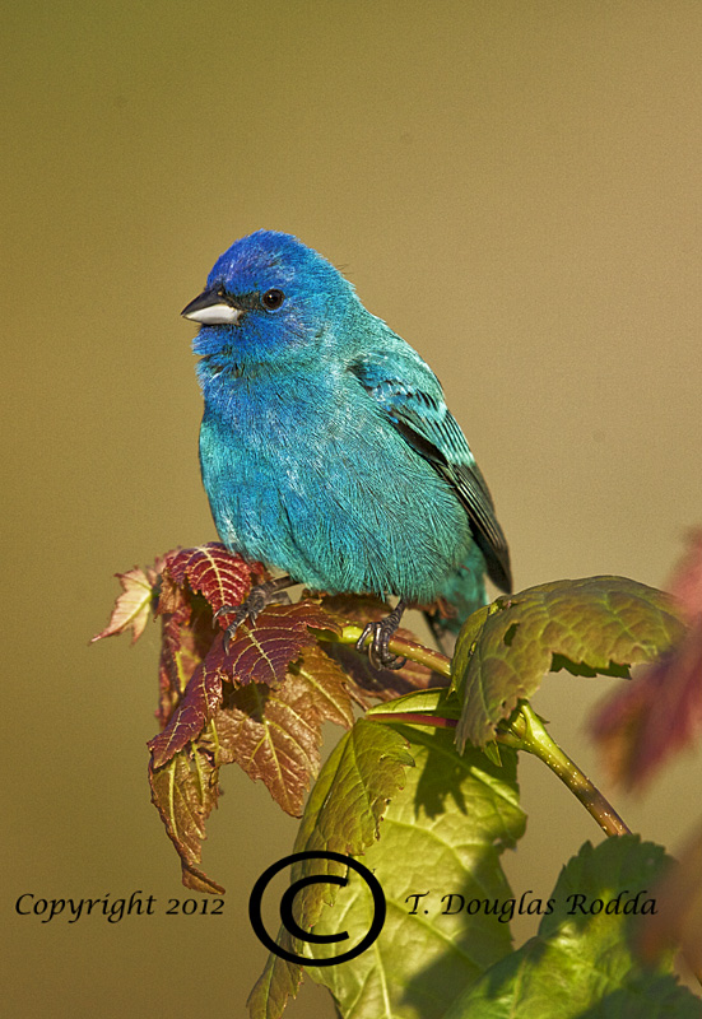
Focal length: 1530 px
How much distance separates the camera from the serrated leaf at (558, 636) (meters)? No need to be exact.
0.32 m

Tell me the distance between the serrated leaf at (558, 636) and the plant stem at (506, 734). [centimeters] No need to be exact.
3 cm

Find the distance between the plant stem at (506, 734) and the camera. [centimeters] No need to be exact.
33 cm

